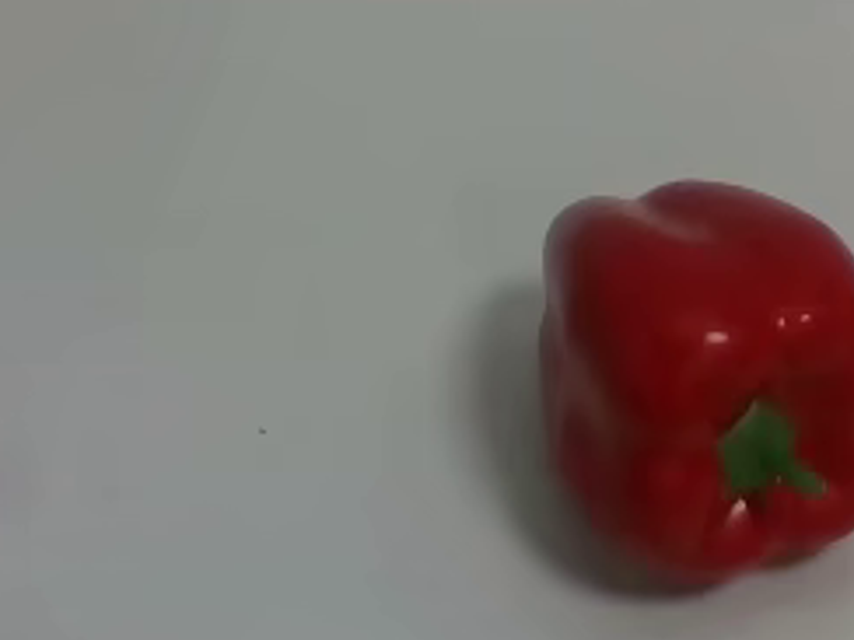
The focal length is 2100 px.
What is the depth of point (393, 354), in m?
0.509
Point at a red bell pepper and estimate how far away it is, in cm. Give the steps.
Location: (722, 428)
Edges: (691, 180), (741, 575)
Size in the image = √((741 − 691)² + (575 − 180)²) = 398 px
Physical size ≈ 9.1 cm
Depth = focal length × physical size ÷ size in the image = 2100 × 9.1 ÷ 398 = 48.0 cm
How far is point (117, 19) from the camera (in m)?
0.589
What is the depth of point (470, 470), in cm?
48.6
